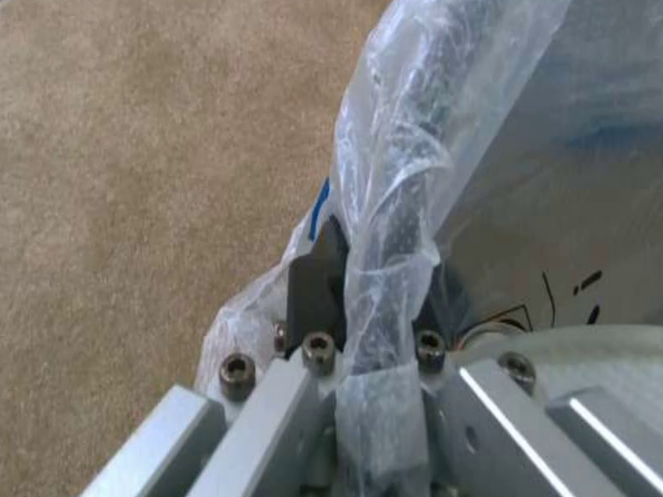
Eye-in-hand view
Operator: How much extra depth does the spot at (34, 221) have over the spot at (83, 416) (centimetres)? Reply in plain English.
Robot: About 5.8 centimetres further away.
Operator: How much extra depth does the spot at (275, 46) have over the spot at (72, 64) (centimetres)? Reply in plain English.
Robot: About 9.1 centimetres further away.
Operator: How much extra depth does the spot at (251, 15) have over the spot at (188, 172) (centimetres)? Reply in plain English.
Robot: About 14.0 centimetres further away.
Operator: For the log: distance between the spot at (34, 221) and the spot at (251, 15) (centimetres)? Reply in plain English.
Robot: Straight line: 34.4 centimetres.
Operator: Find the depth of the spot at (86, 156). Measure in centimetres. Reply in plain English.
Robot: That's 39.8 centimetres.
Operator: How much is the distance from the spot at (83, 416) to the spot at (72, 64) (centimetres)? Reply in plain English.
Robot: 31.8 centimetres
